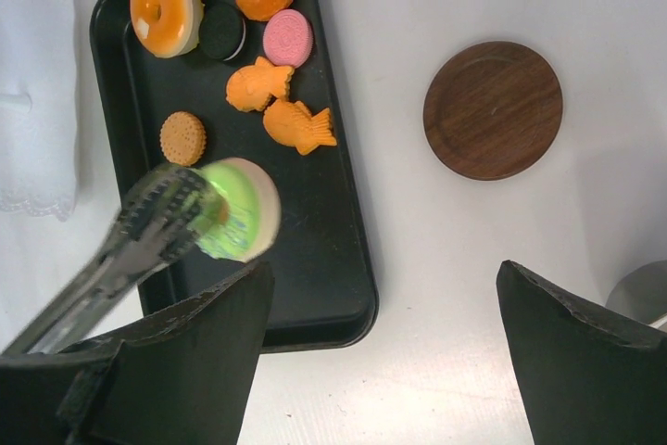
Query: Give me the depth of the orange doughnut near (166, 19).
Result: 32.4 cm
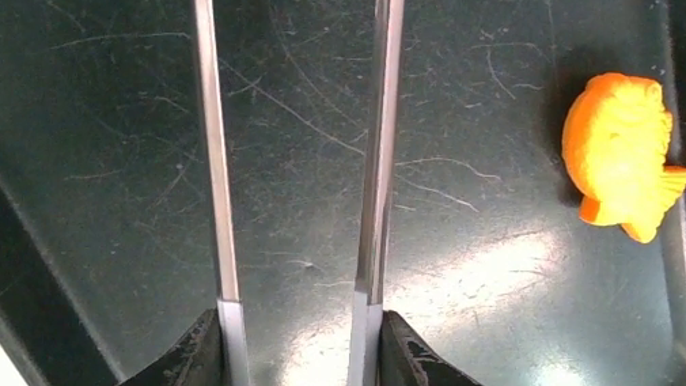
Query: Give me the depth of the orange pastry near (617, 128).
Result: 17.5 cm
